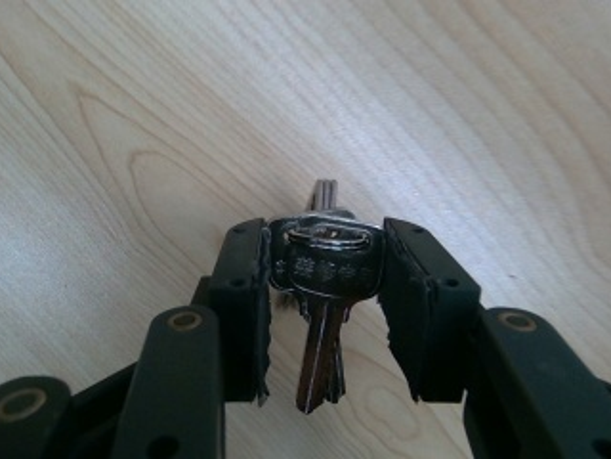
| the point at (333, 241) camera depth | 10.1 cm |
